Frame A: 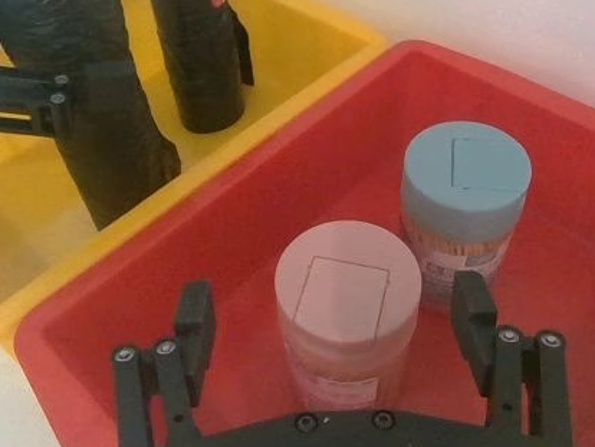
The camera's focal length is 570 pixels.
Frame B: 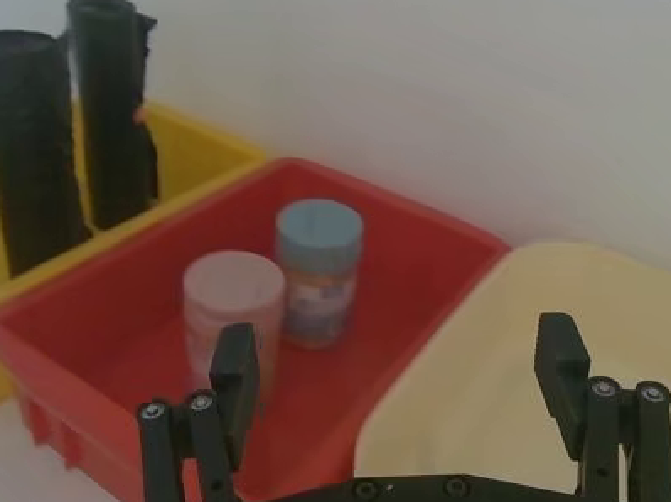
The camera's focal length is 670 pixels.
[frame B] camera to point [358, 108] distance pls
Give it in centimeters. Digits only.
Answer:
46.9
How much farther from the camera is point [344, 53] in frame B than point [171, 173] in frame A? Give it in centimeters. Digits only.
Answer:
14.9
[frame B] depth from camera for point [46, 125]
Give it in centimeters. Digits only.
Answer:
35.2
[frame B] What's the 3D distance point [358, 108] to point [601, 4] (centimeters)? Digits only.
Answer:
18.3
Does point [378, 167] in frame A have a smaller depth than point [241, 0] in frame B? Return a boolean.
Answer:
True
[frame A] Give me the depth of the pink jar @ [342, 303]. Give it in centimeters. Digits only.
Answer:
18.4
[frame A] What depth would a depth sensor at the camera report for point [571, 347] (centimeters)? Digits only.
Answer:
25.4
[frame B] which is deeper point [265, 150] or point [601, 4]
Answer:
point [265, 150]
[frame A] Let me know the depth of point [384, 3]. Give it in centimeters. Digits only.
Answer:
34.2
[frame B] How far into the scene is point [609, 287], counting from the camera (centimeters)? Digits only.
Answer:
39.3
